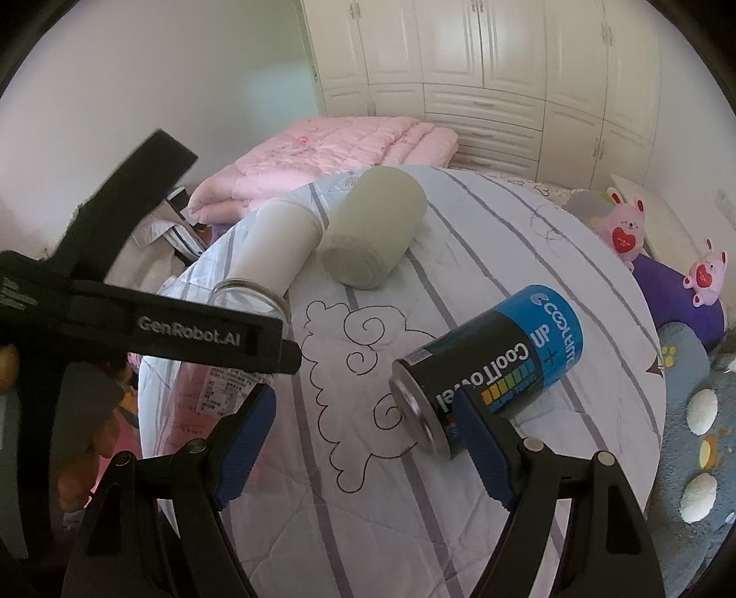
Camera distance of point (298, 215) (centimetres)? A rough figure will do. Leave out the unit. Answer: 25
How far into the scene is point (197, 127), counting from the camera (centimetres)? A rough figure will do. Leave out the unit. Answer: 174
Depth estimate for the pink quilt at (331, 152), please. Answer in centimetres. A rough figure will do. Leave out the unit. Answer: 97
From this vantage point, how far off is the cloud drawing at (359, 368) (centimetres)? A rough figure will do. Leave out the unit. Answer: 20
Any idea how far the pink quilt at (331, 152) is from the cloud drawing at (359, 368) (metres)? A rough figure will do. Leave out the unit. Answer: 1.02
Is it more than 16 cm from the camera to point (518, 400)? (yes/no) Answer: no
